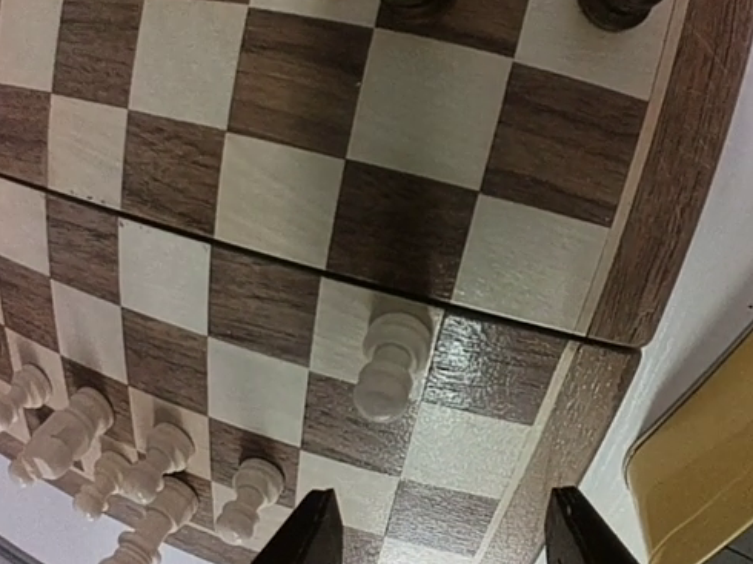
What side-to-side motion aligns the claw with the white pawn at pixel <258, 481>?
A: right: 5.6 cm B: left: 5.6 cm
-> B
Could you estimate how far the white pawn at pixel <258, 481> is from the camera?
A: 27.7 cm B: 14.3 cm
-> B
